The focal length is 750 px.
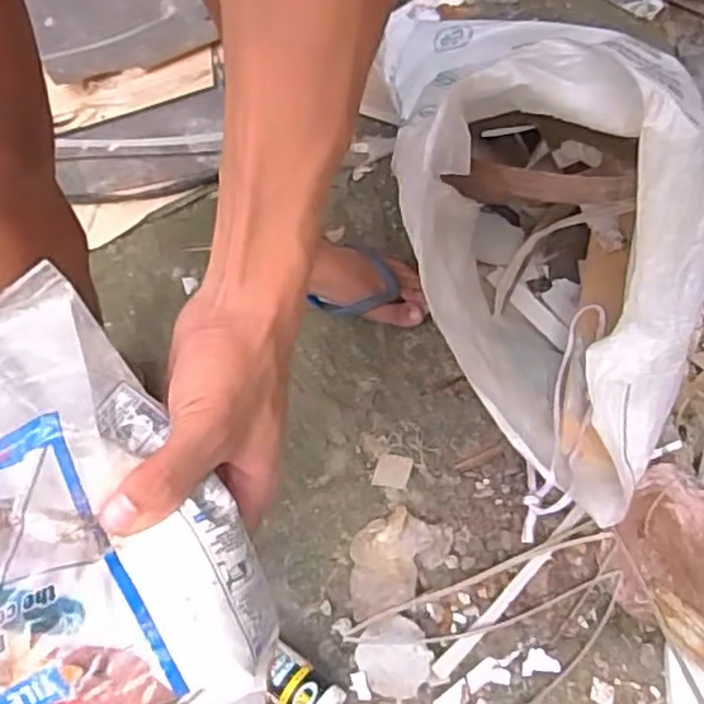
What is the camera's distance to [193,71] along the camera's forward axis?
1.34 metres

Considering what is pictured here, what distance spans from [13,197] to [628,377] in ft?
1.84

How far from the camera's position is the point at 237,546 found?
33.3 cm

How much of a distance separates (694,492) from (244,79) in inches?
28.27

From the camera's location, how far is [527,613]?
784mm

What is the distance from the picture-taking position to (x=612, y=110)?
22.11 inches

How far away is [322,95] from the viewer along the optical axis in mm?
335

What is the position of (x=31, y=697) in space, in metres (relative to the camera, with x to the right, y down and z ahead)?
(-0.118, 0.129, 0.291)

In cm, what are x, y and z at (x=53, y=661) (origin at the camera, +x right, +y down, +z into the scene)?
(-11.0, 11.7, 29.3)

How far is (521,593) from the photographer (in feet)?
2.63

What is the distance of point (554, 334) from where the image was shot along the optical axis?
91.2cm

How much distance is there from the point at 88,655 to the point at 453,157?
42.1 cm

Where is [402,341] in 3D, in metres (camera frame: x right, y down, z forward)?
(0.074, -0.014, 1.010)

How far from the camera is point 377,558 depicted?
836 mm

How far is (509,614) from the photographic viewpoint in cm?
78.5
